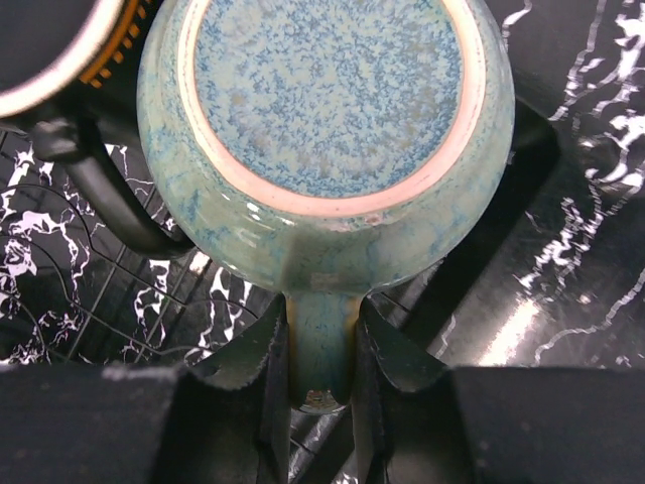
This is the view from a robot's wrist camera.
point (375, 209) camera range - 8.6 centimetres
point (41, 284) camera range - 26.0 centimetres
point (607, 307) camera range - 23.7 centimetres
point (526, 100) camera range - 22.1 centimetres
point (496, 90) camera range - 9.4 centimetres
